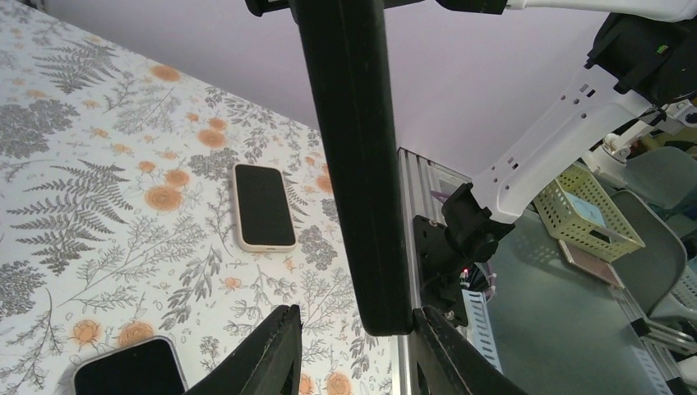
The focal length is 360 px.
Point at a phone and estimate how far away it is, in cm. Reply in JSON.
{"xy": [262, 209], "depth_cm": 48.0}
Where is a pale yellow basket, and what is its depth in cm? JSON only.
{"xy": [611, 242], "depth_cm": 79.6}
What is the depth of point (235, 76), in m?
0.696
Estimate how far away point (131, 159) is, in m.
0.456
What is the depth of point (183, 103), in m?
0.580
